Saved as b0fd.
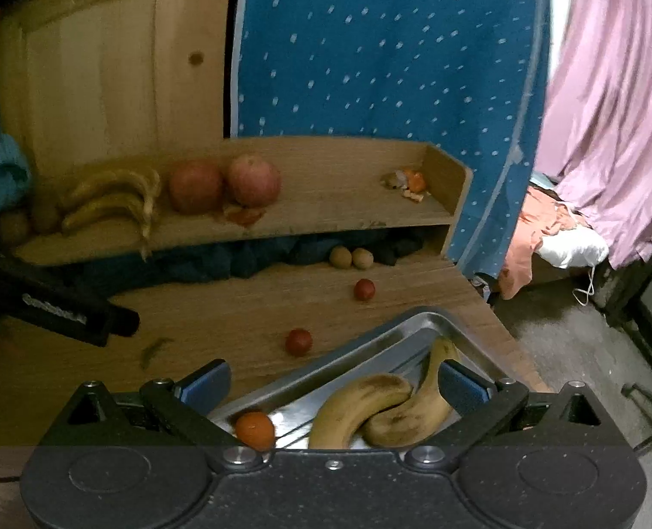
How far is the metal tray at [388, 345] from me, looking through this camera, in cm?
31.2
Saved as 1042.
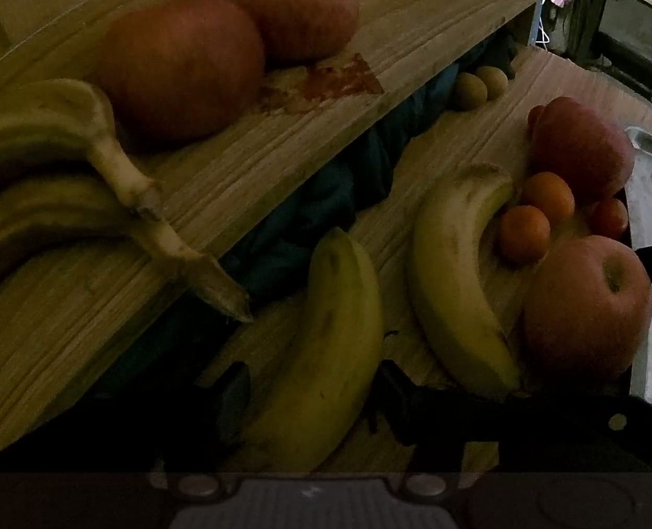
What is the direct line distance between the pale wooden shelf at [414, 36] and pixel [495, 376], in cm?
18.6
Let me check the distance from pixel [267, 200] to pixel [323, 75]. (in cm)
7.8
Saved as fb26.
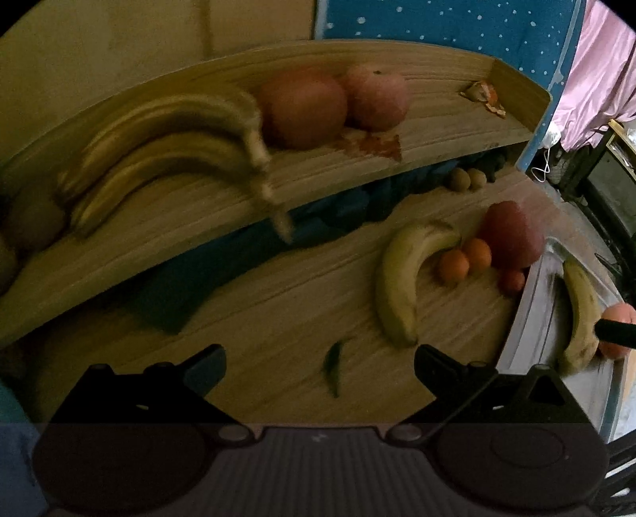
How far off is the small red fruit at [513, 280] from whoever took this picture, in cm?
23.1
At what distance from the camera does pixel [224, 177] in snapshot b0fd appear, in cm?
36.2
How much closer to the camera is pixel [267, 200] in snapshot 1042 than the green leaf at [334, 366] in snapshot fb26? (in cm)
6.1
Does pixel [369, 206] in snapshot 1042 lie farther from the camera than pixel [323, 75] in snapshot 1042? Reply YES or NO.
YES
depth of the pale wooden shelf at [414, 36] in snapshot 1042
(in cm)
19.5
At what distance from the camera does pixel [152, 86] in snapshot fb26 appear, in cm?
15.0
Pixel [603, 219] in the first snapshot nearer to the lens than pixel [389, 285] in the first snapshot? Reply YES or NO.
NO
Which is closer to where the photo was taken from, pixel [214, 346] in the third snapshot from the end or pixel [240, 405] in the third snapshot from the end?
pixel [240, 405] in the third snapshot from the end
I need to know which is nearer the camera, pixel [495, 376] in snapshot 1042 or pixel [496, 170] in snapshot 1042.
pixel [495, 376] in snapshot 1042
